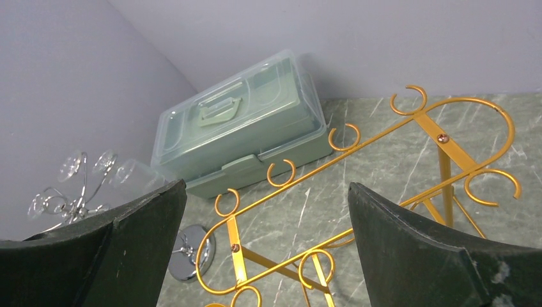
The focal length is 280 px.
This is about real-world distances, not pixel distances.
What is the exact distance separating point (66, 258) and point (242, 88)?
0.609m

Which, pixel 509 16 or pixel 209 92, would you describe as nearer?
pixel 509 16

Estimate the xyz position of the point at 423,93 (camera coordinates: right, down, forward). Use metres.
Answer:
(0.150, -0.060, 0.281)

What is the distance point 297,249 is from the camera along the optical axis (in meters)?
0.611

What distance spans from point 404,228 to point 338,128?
66.2cm

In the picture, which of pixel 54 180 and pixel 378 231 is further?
pixel 54 180

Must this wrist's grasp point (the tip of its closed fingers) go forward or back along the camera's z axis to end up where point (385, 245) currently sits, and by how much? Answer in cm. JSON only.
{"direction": "back", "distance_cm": 5.1}

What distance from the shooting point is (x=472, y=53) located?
53.1cm

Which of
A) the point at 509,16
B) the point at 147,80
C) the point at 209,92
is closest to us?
the point at 509,16

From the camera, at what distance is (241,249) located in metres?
0.290

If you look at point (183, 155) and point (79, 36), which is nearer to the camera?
point (183, 155)

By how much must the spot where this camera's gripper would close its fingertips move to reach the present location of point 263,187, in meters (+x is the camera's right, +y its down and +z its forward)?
(-0.027, 0.074, 0.592)

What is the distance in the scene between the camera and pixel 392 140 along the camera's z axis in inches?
25.15

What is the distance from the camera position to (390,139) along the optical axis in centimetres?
64.4

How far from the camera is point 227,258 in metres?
0.682

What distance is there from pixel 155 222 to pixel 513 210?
0.584 metres

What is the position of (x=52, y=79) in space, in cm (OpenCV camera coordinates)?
(-54.4, -17.7, 66.8)

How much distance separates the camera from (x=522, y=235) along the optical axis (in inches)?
17.65

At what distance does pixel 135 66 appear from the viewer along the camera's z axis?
839mm

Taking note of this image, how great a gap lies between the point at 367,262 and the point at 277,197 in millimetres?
593

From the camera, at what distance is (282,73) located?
610mm

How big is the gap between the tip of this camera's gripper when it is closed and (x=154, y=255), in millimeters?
62

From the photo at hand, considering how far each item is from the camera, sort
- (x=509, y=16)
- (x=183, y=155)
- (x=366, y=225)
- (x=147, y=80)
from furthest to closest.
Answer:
(x=147, y=80)
(x=183, y=155)
(x=509, y=16)
(x=366, y=225)

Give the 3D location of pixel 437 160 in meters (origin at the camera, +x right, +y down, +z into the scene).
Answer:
(0.334, 0.017, 0.570)

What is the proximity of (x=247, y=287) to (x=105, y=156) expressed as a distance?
0.401 meters

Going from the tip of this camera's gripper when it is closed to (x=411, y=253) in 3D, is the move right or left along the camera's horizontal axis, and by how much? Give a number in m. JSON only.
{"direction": "right", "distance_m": 0.045}

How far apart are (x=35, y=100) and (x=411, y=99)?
0.895 meters
